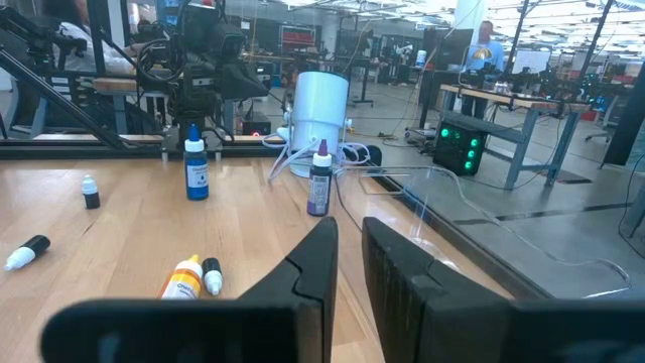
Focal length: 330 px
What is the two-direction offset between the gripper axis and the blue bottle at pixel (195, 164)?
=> 8.0 inches left and 3.8 inches down
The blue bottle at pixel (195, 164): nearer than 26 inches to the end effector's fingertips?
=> yes
